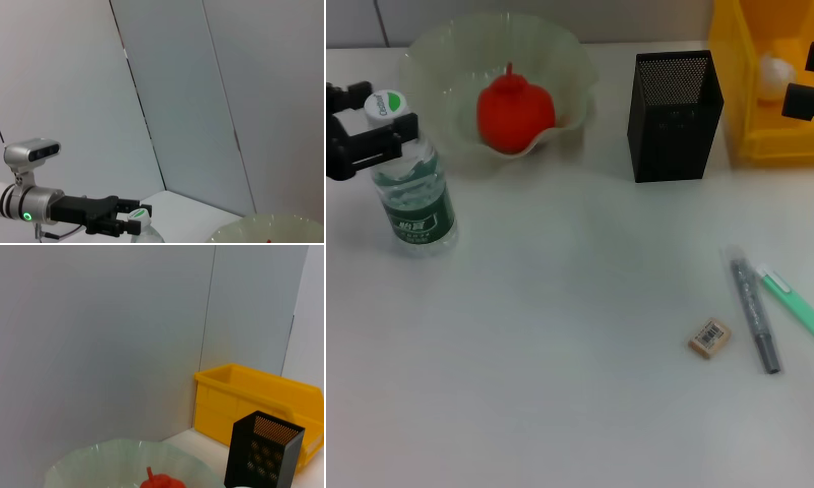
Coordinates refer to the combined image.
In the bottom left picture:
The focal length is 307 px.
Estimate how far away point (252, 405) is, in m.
0.513
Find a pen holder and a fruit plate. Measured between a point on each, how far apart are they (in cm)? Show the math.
Pen holder: pixel (263, 452), depth ≈ 39.5 cm
Fruit plate: pixel (101, 463), depth ≈ 42.7 cm
Gap across the image ≈ 21.3 cm
Depth gap = 42.7 - 39.5 = 3.2 cm
Total distance = √(gap across the image² + depth gap²) = √(21.3² + 3.2²) = 21.5 cm
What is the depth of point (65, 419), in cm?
39.8
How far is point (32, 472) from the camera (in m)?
0.386
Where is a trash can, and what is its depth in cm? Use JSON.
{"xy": [243, 396], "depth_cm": 52.2}
